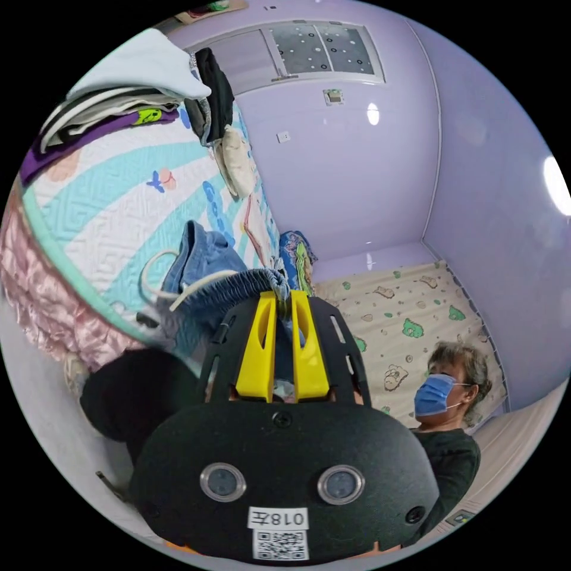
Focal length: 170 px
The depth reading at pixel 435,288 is 1.94 metres.
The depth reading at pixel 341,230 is 2.47 metres.
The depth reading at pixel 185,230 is 0.35 metres.
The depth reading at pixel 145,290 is 0.24 metres.
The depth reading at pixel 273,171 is 1.71 metres.
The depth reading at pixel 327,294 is 2.38 metres.
